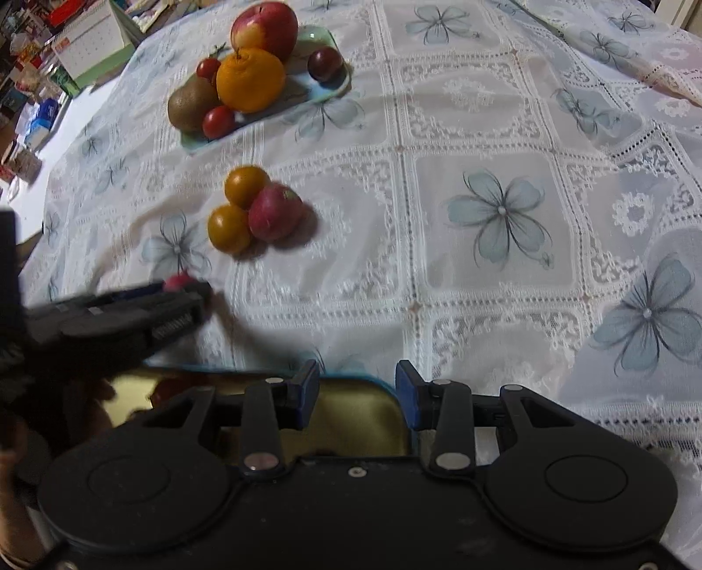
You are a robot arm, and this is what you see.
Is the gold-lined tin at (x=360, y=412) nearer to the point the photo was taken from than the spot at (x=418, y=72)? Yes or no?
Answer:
Yes
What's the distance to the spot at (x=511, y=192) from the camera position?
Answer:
0.216 meters
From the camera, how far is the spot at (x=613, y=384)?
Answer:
0.131 meters
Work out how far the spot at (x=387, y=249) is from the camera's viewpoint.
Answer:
0.225 meters
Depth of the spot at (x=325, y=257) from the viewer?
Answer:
0.233 meters
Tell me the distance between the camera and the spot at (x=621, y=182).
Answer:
0.211 meters
